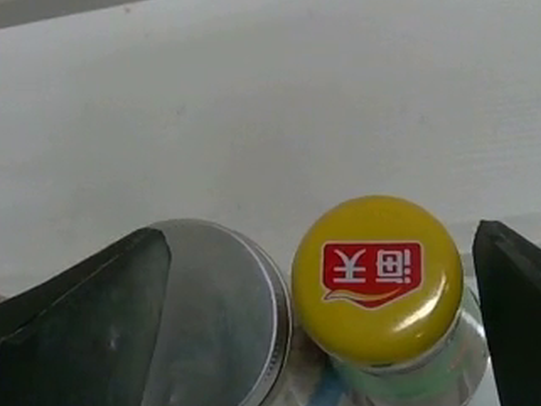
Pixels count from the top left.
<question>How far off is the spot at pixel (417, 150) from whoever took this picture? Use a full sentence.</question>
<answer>Seen from the camera, the spot at pixel (417, 150) lies at a depth of 33.3 centimeters.</answer>
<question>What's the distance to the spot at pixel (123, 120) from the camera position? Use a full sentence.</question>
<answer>In camera coordinates, the spot at pixel (123, 120) has a depth of 38.5 centimeters.</answer>
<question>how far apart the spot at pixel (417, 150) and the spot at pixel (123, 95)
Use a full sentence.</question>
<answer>The direct distance between the spot at pixel (417, 150) and the spot at pixel (123, 95) works out to 17.3 centimeters.</answer>
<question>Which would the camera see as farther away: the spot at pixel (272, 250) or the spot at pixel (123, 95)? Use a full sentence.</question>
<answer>From the camera's viewpoint, the farther of the spot at pixel (272, 250) and the spot at pixel (123, 95) is the spot at pixel (123, 95).</answer>
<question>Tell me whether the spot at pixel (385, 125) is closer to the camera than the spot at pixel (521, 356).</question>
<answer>No.</answer>
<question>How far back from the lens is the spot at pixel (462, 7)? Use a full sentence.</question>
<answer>Judging by eye, the spot at pixel (462, 7) is 35.3 centimeters from the camera.</answer>
